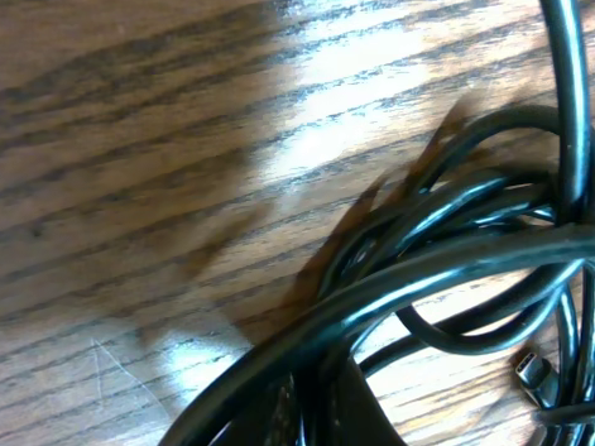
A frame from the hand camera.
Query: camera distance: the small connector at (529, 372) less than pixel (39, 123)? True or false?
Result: false
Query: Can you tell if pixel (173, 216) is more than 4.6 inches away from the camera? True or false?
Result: false
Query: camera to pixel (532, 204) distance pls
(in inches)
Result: 3.2 inches
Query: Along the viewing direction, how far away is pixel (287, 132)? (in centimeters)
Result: 7.5 centimeters
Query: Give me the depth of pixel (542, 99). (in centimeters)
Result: 8.5 centimeters
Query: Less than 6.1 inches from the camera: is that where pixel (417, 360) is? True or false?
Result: true
